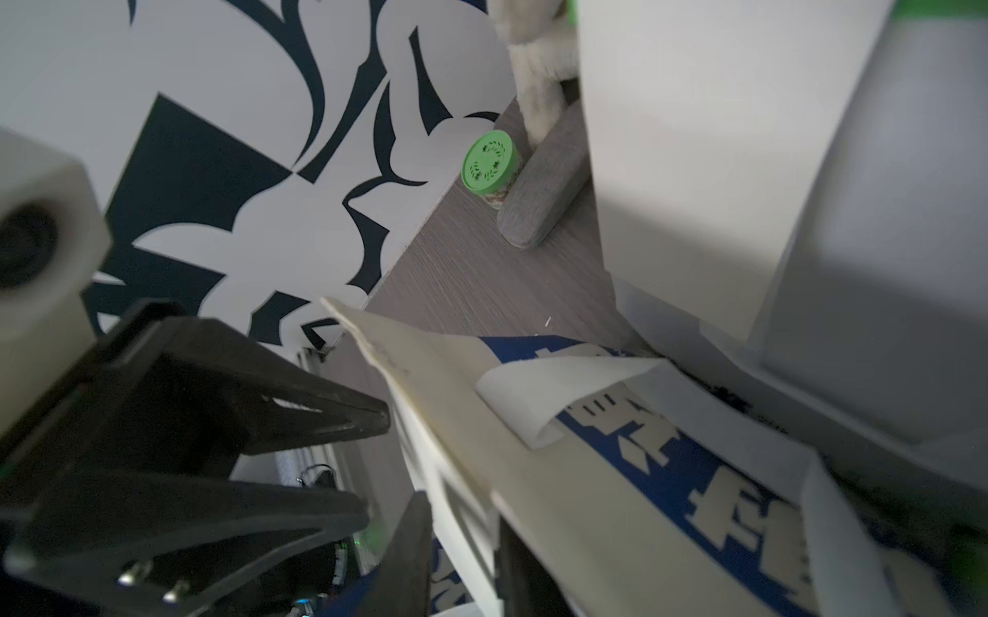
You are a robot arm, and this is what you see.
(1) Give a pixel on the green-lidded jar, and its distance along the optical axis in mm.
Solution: x=490, y=163, 375 mm
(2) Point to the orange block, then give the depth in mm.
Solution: no orange block in this image
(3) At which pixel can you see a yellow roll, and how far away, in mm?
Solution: can't see any yellow roll
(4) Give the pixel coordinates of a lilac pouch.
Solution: no lilac pouch in view
